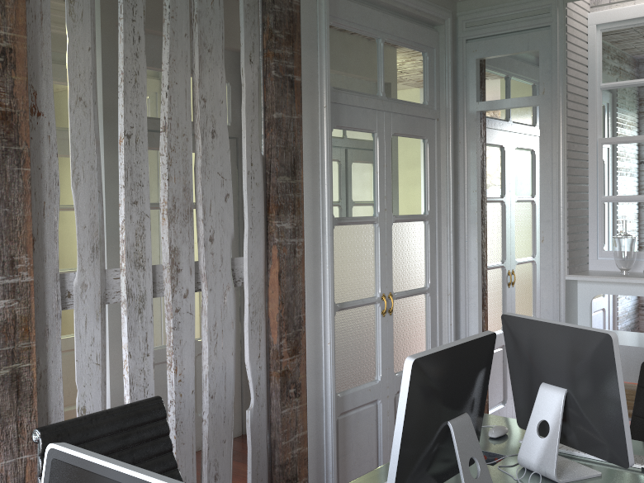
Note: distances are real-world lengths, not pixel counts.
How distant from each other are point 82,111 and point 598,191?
2957 millimetres

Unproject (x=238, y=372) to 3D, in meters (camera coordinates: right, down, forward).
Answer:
(-0.58, 0.91, 5.11)

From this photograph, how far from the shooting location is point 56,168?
7.57 feet

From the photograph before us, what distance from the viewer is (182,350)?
108 inches

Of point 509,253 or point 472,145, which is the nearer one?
point 472,145

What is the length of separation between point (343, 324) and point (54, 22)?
9.58 ft

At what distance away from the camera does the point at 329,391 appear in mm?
3346

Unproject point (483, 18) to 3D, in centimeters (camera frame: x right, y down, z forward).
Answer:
(92, -127, 416)

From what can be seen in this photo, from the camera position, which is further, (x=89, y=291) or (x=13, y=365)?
(x=89, y=291)

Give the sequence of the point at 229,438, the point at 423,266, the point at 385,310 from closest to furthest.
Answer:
the point at 229,438 < the point at 385,310 < the point at 423,266

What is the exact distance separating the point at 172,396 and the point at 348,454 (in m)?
1.22

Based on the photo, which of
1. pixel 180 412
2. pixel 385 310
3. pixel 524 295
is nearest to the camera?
pixel 180 412

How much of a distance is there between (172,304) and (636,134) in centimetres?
277

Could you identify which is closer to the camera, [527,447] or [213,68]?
[527,447]

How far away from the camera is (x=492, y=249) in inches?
190

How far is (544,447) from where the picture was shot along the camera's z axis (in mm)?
2310

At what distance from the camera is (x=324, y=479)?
3356 millimetres

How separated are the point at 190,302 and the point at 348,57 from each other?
1.51 meters

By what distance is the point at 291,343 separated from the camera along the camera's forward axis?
3155mm

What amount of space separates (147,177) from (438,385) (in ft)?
4.24

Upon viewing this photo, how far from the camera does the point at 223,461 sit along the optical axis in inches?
115

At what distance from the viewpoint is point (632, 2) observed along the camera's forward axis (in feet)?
13.2

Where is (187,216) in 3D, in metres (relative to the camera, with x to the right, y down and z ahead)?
(-0.50, -0.09, 2.74)
